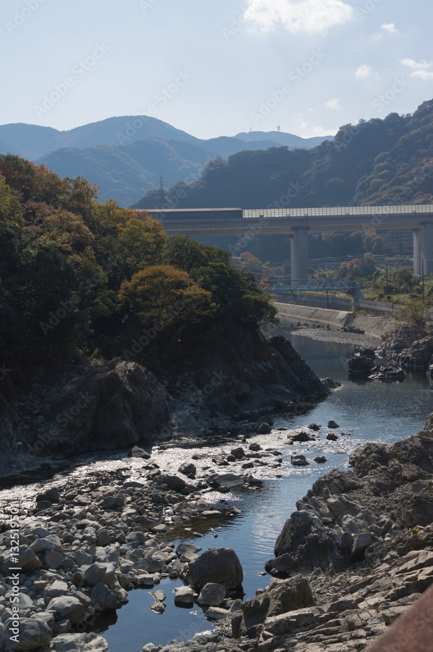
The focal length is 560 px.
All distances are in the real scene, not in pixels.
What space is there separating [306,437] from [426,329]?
39.9 metres

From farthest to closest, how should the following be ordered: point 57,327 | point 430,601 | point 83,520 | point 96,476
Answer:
point 57,327, point 96,476, point 83,520, point 430,601

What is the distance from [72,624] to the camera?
45.1ft

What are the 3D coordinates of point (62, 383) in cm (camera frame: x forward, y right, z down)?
(3406, -935, 351)

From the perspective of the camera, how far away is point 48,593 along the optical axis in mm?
14172

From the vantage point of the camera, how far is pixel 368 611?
1164 centimetres

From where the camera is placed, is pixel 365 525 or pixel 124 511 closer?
pixel 365 525

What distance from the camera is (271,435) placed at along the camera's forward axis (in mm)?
34094

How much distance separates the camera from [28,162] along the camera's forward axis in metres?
53.3

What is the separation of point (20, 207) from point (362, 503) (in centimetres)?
3012

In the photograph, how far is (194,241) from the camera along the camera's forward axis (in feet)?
172

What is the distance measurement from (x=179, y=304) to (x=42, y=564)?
93.7ft

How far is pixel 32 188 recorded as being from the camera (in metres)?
50.8

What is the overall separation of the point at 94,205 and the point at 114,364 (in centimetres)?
2450

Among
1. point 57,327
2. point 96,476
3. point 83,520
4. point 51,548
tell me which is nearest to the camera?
point 51,548

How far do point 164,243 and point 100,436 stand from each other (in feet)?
83.4

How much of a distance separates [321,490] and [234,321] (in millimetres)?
27165

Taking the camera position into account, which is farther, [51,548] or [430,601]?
[51,548]

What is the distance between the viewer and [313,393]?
151ft

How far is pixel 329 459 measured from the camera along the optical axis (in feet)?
94.0

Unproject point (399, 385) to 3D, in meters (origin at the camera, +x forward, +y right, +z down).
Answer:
(49.22, 16.09, 5.25)

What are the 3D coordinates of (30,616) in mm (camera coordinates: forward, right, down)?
(13164, -4381, 6835)
